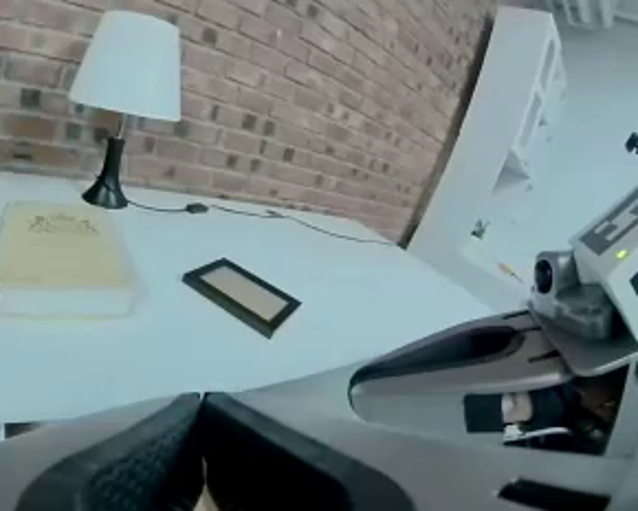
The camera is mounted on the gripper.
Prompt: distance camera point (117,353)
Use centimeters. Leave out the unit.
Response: 27.9

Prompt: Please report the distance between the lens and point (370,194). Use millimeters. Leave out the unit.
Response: 1471

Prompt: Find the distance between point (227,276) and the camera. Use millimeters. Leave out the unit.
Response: 502

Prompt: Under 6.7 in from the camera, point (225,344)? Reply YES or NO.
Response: NO

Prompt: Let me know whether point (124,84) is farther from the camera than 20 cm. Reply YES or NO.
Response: YES

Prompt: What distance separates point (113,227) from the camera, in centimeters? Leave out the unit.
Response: 39.7

